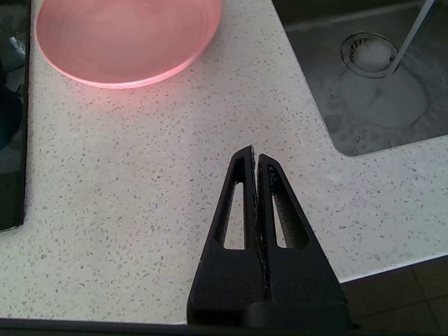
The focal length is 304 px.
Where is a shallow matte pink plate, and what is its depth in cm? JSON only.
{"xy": [124, 37], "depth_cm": 34.6}
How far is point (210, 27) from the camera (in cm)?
31.5
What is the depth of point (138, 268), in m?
0.25
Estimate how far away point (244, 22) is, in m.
0.35
